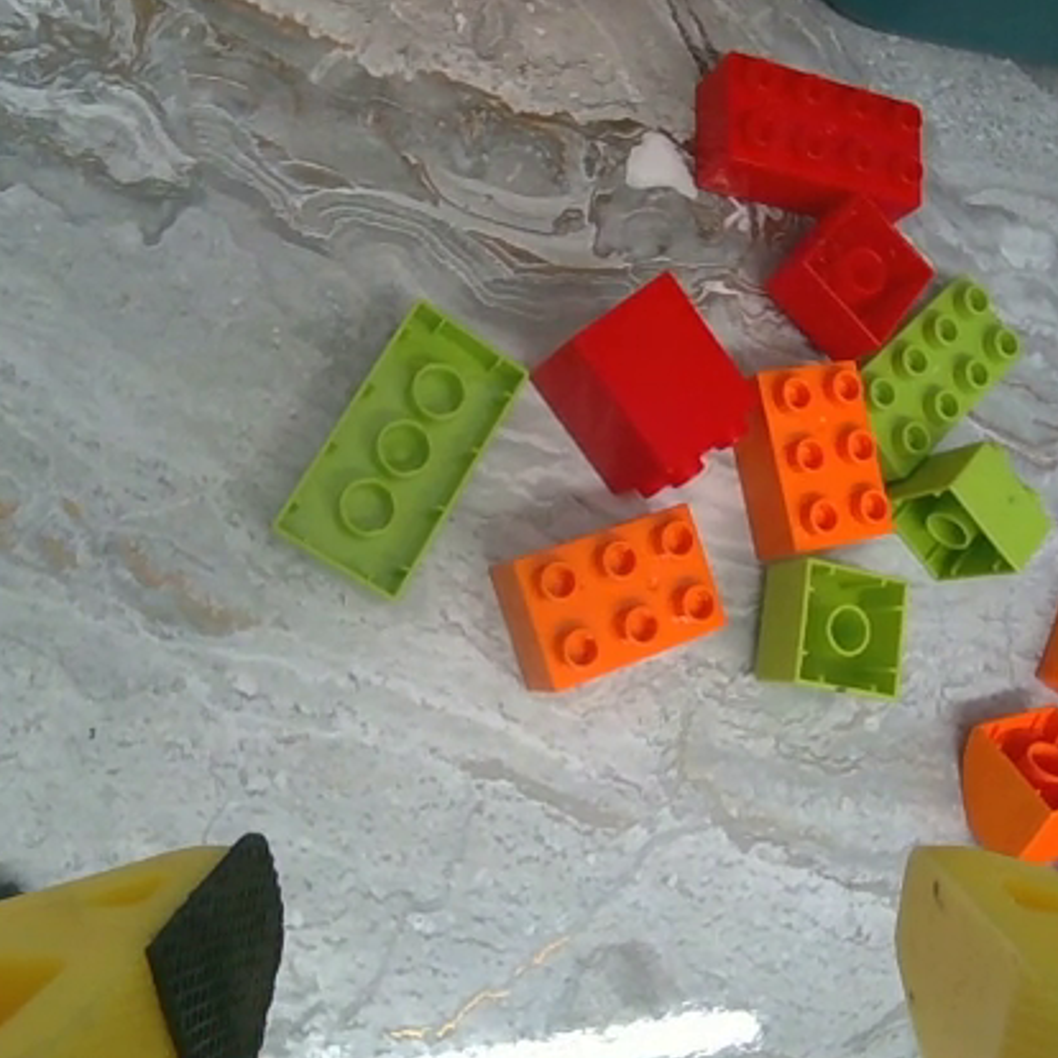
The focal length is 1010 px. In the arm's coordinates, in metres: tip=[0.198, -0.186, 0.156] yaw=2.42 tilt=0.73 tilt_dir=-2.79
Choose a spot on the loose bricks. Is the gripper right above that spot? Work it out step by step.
Loose bricks: pixel (606, 599)
Going straight down, the gripper lands at: (328, 786)
Error right in the picture ≈ 0.059 m
Error up in the picture ≈ 0.042 m
Picture right, in the arm's axes = (cos(yaw), sin(yaw)) = (cos(2.42), sin(2.42)) = (-0.751, 0.661)
Picture up, in the arm's axes = (-sin(yaw), cos(yaw)) = (-0.661, -0.751)
Move = error right × picture right + error up × picture up = 0.059 × (-0.751, 0.661) + 0.042 × (-0.661, -0.751) = (-0.072, 0.007) m
Target = tip + move = (0.198, -0.186) + (-0.072, 0.007) = (0.126, -0.179) m
Distance to move = √((-0.072)² + 0.007²) = 0.072 m
Lined up (within 0.02 m)? 0.072 ≥ 0.02, so no
